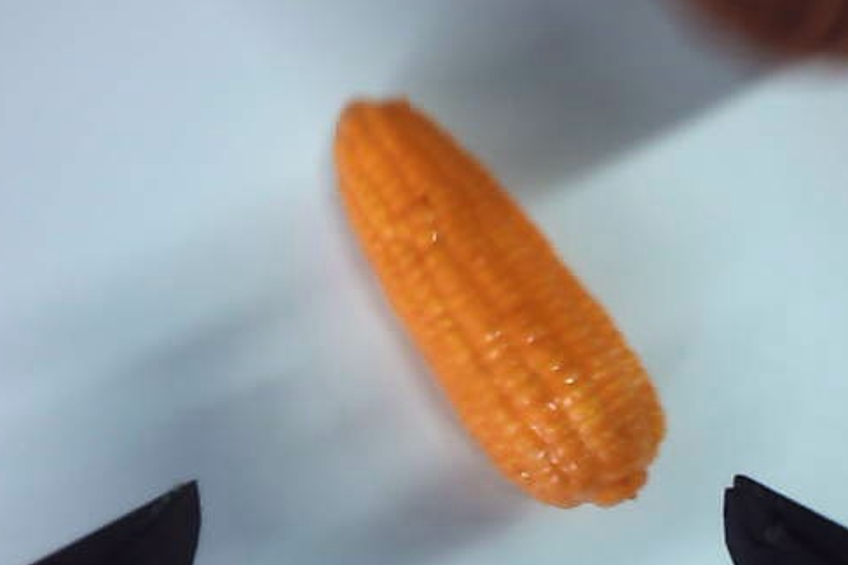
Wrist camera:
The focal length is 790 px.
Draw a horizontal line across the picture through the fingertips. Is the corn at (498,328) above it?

yes

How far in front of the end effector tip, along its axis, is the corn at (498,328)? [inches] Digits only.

2.9

